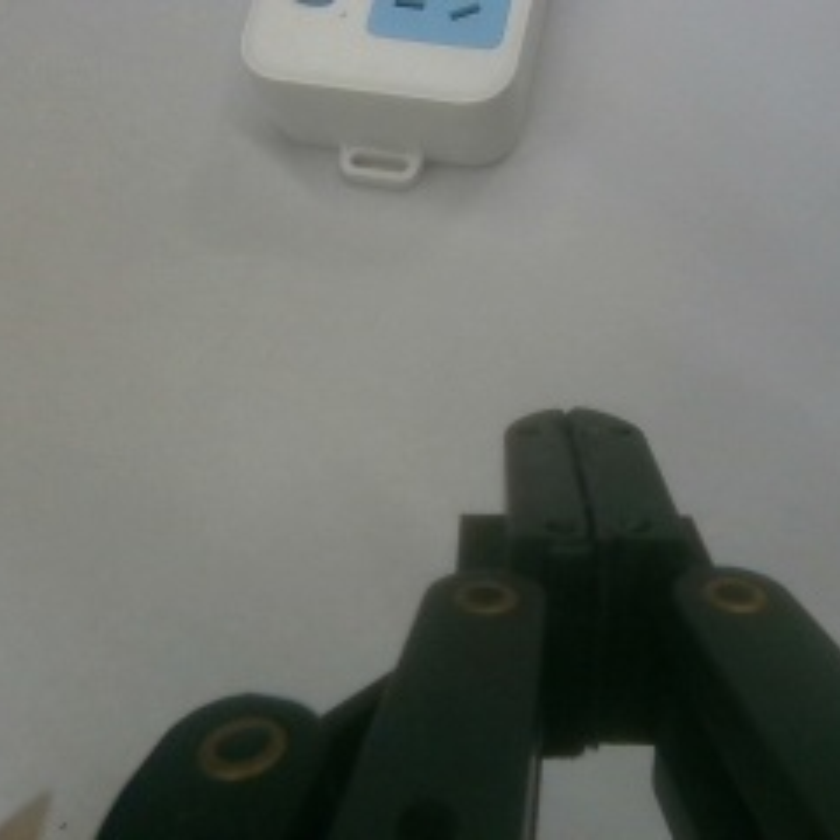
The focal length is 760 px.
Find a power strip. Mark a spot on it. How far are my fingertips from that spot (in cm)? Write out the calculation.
Where the fingertips would meet: pixel (559, 464), depth ≈ 11.2 cm
Power strip: pixel (393, 78), depth ≈ 18.5 cm
Ahead = object depth - fingertip depth = 18.5 - 11.2 = 7.3 cm
Right of the fingertips ≈ -3.4 cm
Down from the fingertips ≈ -8.9 cm
Distance = √(ahead² + right² + down²) = √(7.3² + (-3.4)² + (-8.9)²) = 12.0 cm
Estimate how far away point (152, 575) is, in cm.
18.4
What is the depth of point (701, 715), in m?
0.066
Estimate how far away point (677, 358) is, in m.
0.193
